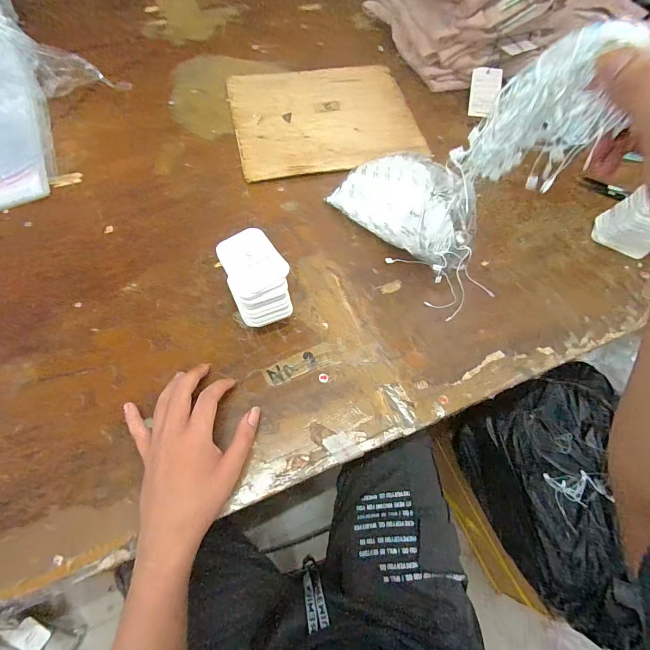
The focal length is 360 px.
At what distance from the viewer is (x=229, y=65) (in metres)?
0.621

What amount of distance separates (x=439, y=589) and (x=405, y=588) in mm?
39

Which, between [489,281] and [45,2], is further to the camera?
[45,2]

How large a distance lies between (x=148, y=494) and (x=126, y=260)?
28.5 cm

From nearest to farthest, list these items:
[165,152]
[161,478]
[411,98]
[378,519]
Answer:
1. [161,478]
2. [378,519]
3. [165,152]
4. [411,98]

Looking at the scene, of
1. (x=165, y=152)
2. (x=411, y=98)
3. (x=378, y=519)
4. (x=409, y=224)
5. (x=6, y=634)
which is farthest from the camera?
(x=6, y=634)

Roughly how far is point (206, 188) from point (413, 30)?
1.506 feet

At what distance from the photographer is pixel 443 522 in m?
0.488

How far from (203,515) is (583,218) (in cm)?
60.8

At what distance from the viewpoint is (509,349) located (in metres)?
0.422

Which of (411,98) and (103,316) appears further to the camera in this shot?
(411,98)

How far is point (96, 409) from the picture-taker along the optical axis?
371mm

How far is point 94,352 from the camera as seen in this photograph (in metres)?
0.402

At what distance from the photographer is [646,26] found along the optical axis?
17.9 centimetres

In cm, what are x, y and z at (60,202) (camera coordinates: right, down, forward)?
(-35.5, -16.5, 48.4)

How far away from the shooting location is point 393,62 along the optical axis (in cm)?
65.1

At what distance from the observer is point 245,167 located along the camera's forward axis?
1.711 feet

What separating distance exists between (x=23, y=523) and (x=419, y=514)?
418mm

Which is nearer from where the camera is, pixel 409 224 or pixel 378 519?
pixel 409 224

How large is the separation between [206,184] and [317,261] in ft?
0.661

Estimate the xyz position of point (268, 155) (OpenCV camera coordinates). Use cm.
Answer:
(-8.3, -25.0, 53.3)

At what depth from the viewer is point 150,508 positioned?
0.300 metres

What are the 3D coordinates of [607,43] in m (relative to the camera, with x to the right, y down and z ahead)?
(0.146, -0.145, 0.185)
